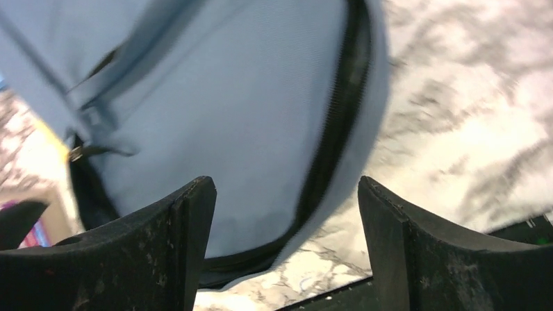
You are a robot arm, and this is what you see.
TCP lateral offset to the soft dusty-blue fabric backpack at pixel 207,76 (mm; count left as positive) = +72
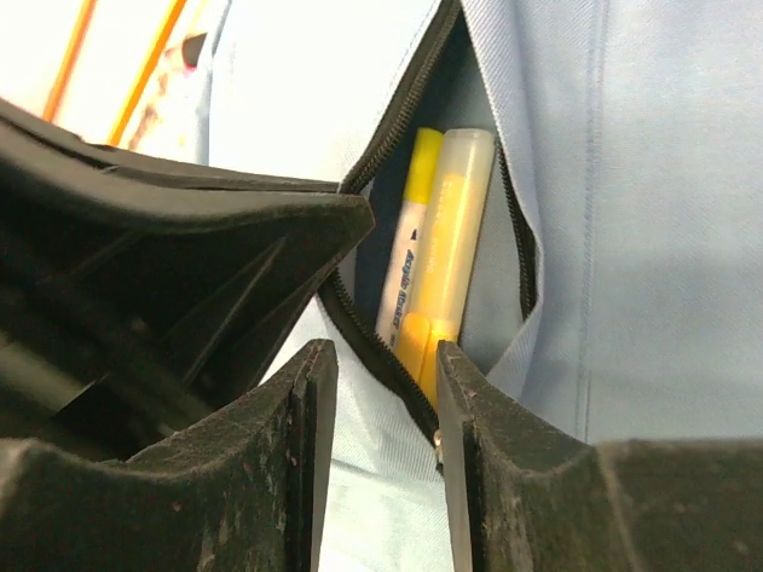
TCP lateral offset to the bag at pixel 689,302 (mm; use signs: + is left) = -99
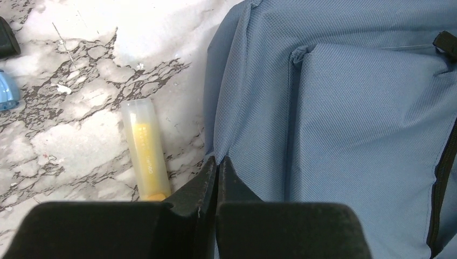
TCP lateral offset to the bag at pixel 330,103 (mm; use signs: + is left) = -73
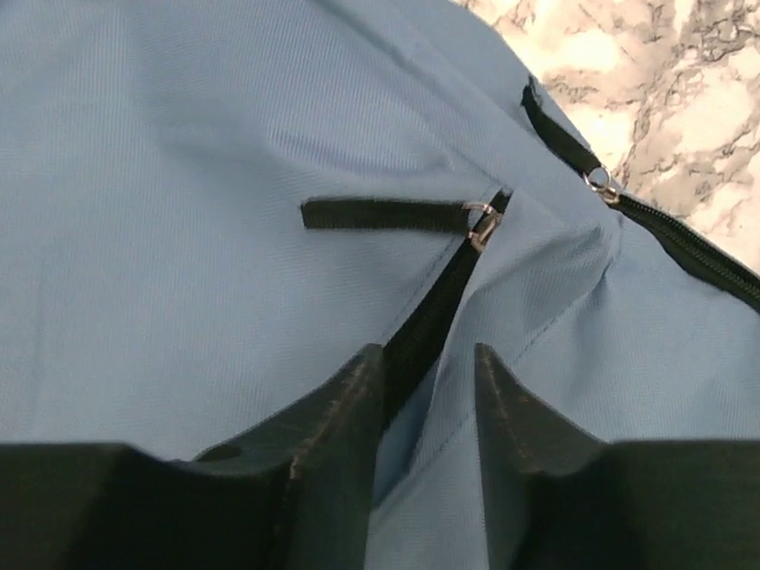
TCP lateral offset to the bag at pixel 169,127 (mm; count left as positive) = +109
